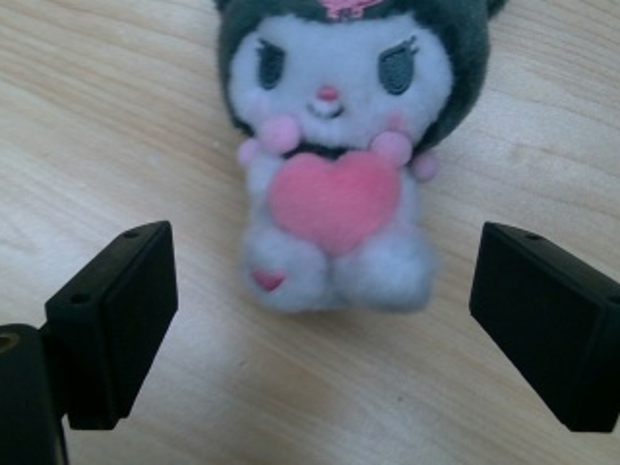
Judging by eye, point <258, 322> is 150 millimeters from the camera.
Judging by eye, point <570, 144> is 152 millimeters from the camera.
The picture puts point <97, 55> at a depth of 143 millimeters.
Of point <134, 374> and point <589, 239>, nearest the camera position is point <134, 374>.
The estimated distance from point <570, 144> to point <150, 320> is 150 millimeters.
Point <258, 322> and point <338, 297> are 53 millimeters apart.
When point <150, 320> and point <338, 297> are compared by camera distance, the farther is point <338, 297>.
